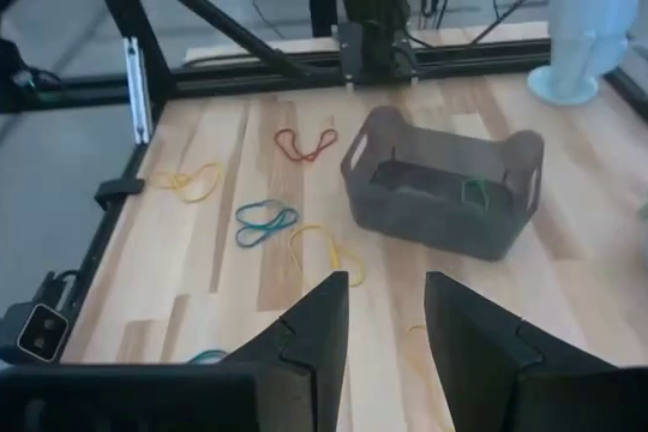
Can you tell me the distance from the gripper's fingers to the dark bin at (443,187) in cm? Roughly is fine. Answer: 40
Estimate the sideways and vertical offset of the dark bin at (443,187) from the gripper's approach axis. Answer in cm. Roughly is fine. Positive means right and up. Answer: (10, -8)
